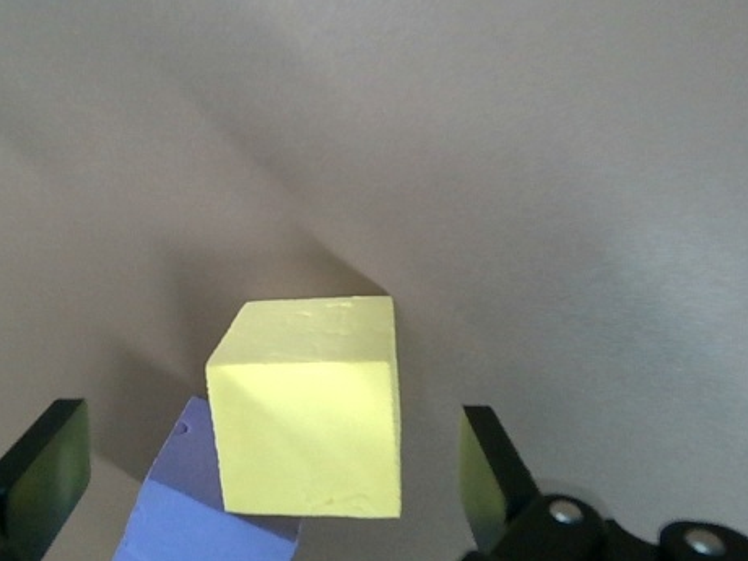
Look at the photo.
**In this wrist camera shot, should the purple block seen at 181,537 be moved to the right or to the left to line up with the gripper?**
Right.

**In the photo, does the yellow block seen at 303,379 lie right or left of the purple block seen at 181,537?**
Right.

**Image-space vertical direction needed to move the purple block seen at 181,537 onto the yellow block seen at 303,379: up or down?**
Up.

